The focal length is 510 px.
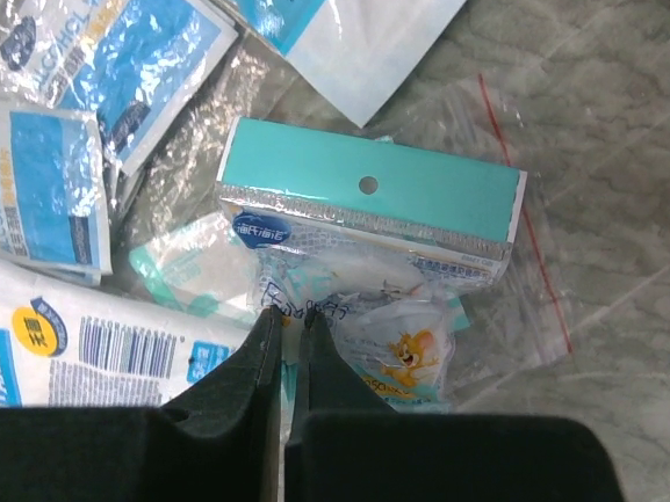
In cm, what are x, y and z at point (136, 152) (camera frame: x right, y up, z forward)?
(-5.6, 2.8, 13.9)

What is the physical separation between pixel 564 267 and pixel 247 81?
0.109 m

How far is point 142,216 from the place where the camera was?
0.485ft

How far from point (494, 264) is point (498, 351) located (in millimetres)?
47

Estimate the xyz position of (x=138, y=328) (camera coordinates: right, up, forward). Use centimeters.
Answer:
(-5.7, -2.3, 14.3)

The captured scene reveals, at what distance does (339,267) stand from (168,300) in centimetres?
5.7

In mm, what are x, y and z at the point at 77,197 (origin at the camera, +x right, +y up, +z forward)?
(-74, 15, 141)

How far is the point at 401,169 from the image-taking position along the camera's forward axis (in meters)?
0.132

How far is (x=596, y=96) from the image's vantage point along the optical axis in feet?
0.467

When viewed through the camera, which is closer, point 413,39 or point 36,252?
point 413,39

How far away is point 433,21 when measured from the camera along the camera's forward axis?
0.406 ft

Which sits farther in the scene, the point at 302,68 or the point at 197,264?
the point at 197,264

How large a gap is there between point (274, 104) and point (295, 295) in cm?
5.4

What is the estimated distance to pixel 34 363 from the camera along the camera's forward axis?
0.147m

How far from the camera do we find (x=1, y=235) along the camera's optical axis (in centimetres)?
14.6

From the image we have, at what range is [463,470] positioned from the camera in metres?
0.031

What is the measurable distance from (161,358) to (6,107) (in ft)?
0.274

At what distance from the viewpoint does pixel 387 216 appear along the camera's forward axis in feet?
0.428

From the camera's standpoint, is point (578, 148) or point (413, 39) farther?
point (578, 148)

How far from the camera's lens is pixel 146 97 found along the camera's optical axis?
0.446ft

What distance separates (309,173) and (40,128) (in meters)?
0.077
